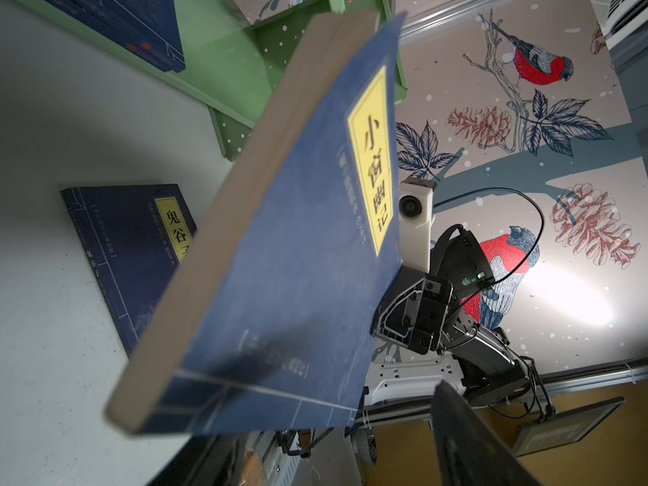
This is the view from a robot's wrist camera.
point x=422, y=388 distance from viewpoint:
50 cm
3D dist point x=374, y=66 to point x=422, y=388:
55 cm
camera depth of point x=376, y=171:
10 cm
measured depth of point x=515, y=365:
45 cm
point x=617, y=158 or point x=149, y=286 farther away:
point x=617, y=158
